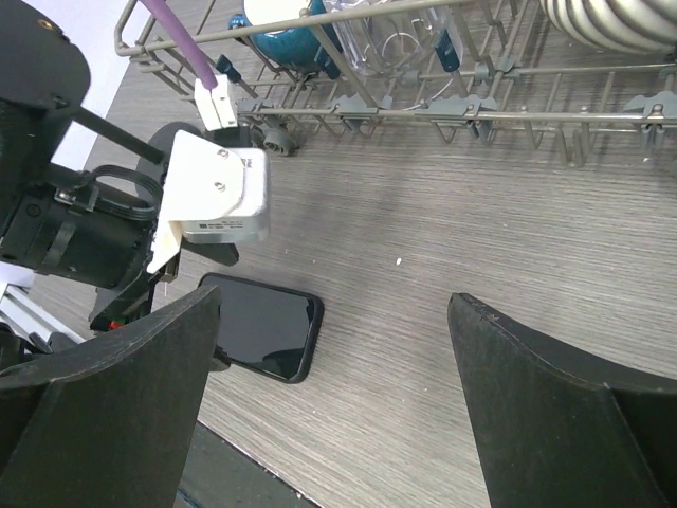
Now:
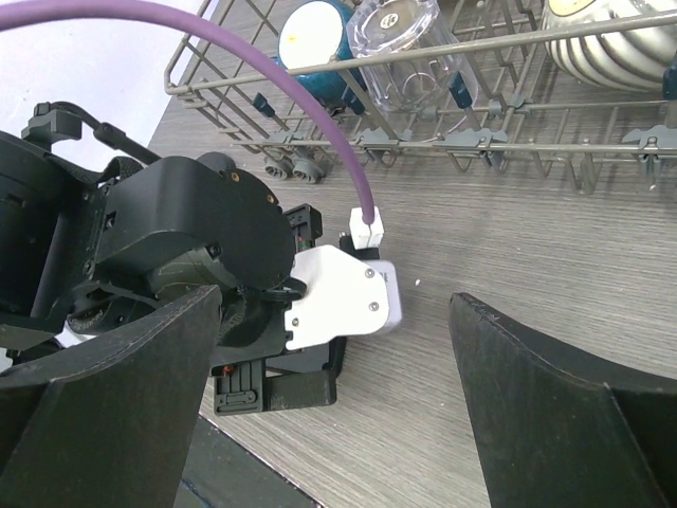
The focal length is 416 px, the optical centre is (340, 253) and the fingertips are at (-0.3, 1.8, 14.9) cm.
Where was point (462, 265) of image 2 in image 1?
[446, 243]
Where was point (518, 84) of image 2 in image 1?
[507, 45]
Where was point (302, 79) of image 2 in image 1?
[269, 39]
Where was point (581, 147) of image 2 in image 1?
[578, 116]
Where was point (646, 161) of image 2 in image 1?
[649, 131]
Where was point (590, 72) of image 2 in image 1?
[590, 31]
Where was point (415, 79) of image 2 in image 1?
[395, 40]
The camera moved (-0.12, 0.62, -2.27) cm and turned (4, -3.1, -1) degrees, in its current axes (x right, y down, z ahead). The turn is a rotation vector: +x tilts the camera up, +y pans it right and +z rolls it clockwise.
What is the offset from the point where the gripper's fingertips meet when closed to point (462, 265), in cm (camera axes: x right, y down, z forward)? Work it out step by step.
Match in image 1: (446, 243)
Lens distortion: small
With the camera's turn undone = (446, 243) rotated by (-4, 3.1, 1) degrees = (470, 274)
Disparity in y = 274 - 265 = 9 px, too small to triangulate
Depth ~ 32.5 cm
Right of the camera = (x - centre x) * depth / focal length = (462 - 340) * 32.5 / 416 = 9.5 cm
Down from the camera = (y - centre y) * depth / focal length = (265 - 253) * 32.5 / 416 = 0.9 cm
From the fingertips = (right, down, depth) - fingertips = (9.5, 0.9, 32.5) - (-0.3, 1.8, 14.9) = (9.8, -0.9, 17.6) cm
Would closing now pinch that exact spot? no
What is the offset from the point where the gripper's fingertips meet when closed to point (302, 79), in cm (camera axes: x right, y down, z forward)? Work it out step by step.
Match in image 1: (269, 39)
Lens distortion: small
With the camera's turn undone = (269, 39) rotated by (-4, 3.1, 1) degrees = (297, 75)
Disparity in x = 297 - 302 = -5 px, too small to triangulate
Depth ~ 35.1 cm
Right of the camera = (x - centre x) * depth / focal length = (302 - 340) * 35.1 / 416 = -3.2 cm
Down from the camera = (y - centre y) * depth / focal length = (79 - 253) * 35.1 / 416 = -14.7 cm
From the fingertips = (right, down, depth) - fingertips = (-3.2, -14.7, 35.1) - (-0.3, 1.8, 14.9) = (-2.9, -16.5, 20.2) cm
Would closing now pinch that exact spot? no
